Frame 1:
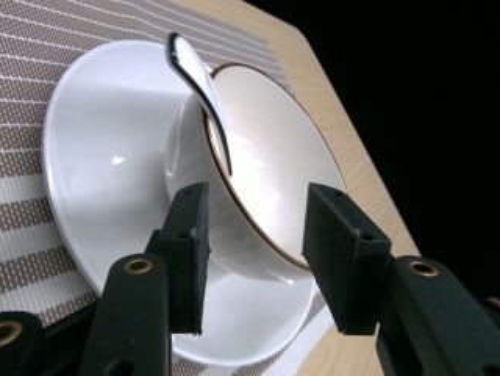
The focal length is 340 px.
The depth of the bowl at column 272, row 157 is 21.8 centimetres.
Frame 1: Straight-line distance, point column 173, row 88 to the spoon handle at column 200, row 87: 11.9 centimetres.
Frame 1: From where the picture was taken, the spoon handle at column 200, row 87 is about 12.0 centimetres away.
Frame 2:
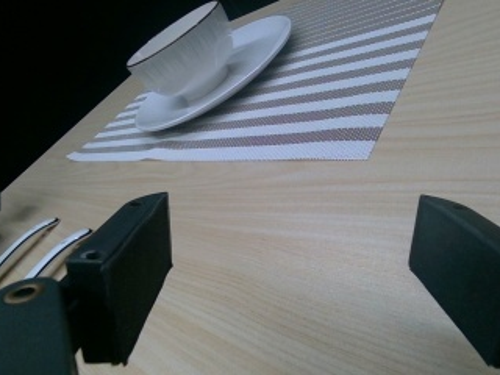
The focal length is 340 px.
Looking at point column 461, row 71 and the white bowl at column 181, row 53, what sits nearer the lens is point column 461, row 71.
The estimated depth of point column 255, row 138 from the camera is 25.3 centimetres.
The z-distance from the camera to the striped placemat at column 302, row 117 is 23.8 centimetres.
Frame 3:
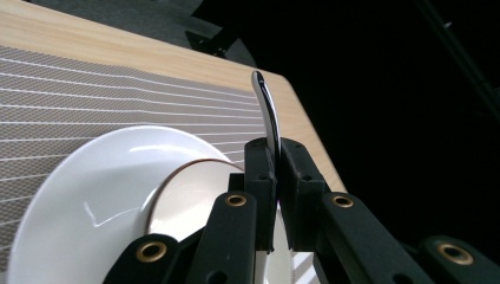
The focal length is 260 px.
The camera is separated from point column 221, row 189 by 19.6 centimetres.
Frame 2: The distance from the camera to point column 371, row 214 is 15.0 centimetres.
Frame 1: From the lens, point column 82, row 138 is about 16.0 centimetres away.
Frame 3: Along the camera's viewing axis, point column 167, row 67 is 29.9 centimetres out.
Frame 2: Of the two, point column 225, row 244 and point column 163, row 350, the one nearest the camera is point column 163, row 350.
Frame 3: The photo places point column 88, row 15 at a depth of 103.3 centimetres.
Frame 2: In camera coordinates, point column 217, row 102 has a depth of 30.1 centimetres.
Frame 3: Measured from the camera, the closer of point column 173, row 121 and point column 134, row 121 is point column 134, row 121.
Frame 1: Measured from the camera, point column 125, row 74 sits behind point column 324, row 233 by 10.5 centimetres.
